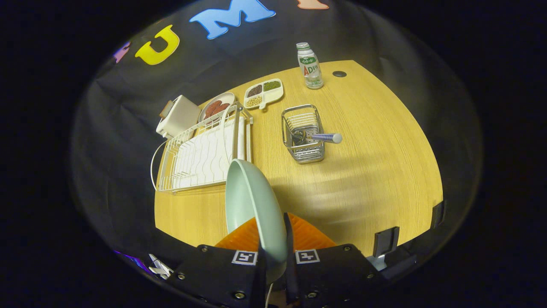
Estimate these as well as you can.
The distance from the white boxy appliance at x=178, y=114 to the small white plastic bottle at x=310, y=66 is 54.5 cm.
The light wooden tabletop at x=376, y=141 has a depth from the camera of 27.4 cm.
Along the camera's viewing axis, point x=200, y=154 is 45.5 cm out.
Looking through the camera, the small white plastic bottle at x=310, y=66 is about 31.5 cm away.
The light wooden tabletop at x=376, y=141 and point x=389, y=207 are 17.8 cm apart.
The picture puts the white boxy appliance at x=178, y=114 at a depth of 45.9 cm.
From the viewpoint of this photo, point x=176, y=211 is 40.3 cm away.
